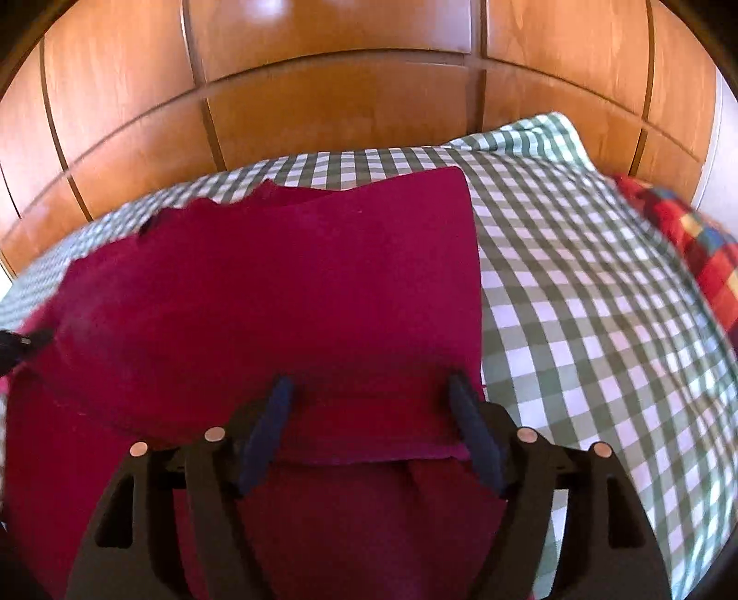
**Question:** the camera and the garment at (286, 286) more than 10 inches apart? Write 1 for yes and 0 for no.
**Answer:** 0

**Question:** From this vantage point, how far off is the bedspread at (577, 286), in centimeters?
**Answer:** 15.9

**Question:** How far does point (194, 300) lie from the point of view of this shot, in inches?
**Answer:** 5.8

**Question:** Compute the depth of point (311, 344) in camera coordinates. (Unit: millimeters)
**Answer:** 131

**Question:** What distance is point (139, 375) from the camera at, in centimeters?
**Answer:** 11.8

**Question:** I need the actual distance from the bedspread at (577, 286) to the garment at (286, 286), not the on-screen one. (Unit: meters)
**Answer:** 0.193

